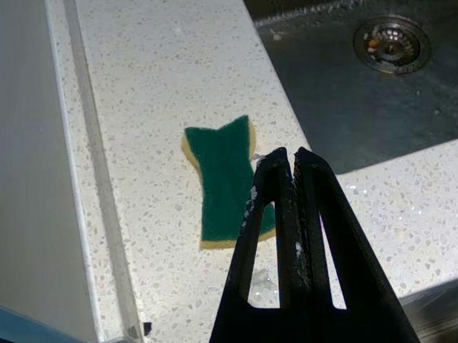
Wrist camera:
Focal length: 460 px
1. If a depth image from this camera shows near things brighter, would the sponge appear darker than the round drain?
no
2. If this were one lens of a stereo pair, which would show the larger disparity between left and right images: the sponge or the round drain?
the sponge
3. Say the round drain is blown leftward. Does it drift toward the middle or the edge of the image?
the middle
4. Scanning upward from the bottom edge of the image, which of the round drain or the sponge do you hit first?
the sponge
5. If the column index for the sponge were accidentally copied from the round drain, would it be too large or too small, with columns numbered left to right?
too large
